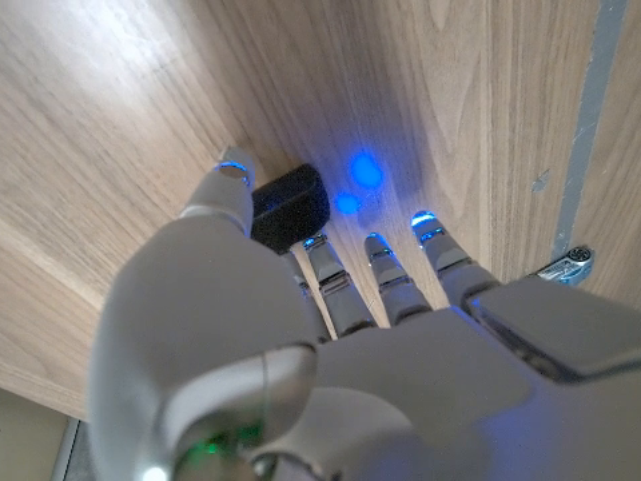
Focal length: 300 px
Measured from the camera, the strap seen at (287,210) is 16 centimetres away.
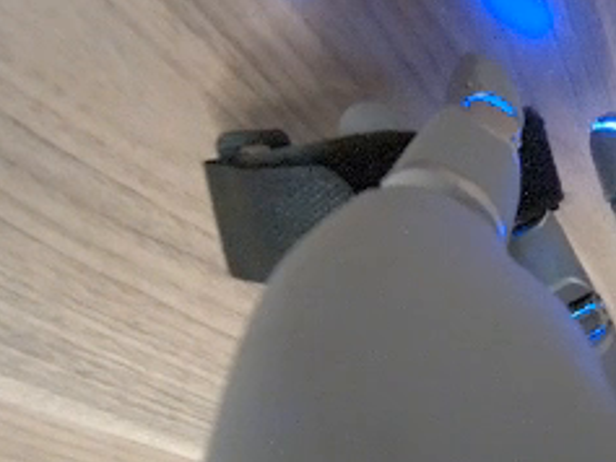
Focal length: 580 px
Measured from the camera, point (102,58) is 16 centimetres away.
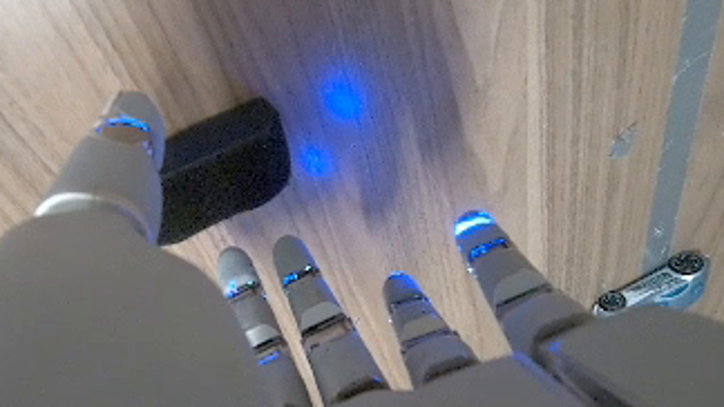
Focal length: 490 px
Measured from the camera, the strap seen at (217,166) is 18 centimetres away.
